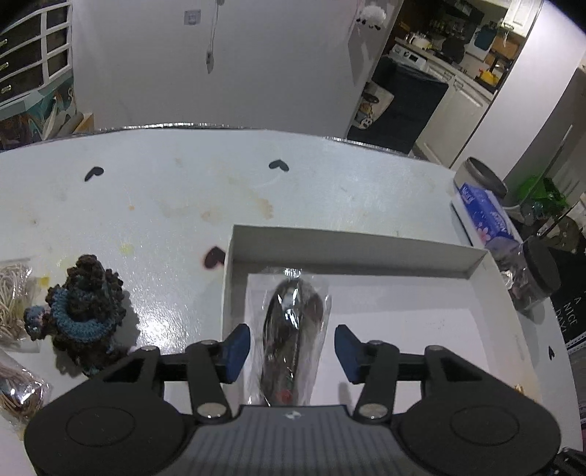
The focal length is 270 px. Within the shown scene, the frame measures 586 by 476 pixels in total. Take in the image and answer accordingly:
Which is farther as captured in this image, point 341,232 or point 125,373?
point 341,232

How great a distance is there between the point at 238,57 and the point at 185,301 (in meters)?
0.914

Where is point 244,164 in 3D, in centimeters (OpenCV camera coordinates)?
(-6.4, -13.8, 34.3)

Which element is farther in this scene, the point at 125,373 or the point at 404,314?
the point at 404,314

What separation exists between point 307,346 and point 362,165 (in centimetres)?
31.2

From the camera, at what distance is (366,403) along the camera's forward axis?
6.4 centimetres

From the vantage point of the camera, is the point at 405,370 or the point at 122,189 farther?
the point at 122,189

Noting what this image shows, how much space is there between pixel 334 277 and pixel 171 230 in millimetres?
174

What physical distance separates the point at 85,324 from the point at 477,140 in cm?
208.6

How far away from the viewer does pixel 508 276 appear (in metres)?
0.328

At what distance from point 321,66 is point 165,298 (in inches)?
38.37

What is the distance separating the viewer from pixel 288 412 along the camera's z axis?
0.061 metres

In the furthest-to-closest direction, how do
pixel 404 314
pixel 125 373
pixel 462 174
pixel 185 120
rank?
pixel 185 120 > pixel 462 174 > pixel 404 314 > pixel 125 373

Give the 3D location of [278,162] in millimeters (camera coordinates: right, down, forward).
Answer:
(-19, -145, 359)

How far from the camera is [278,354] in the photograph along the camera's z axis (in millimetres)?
208

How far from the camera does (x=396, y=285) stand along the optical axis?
0.932 feet

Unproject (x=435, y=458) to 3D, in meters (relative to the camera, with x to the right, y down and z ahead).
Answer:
(0.029, 0.039, 0.040)

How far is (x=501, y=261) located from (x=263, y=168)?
0.406 metres

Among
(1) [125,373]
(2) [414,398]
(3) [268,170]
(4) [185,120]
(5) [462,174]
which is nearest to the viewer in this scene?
(1) [125,373]

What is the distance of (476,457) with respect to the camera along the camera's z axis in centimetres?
3.7

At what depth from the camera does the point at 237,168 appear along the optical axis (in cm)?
33.4

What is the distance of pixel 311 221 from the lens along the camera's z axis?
1.023 ft

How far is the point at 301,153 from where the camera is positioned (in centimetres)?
38.4
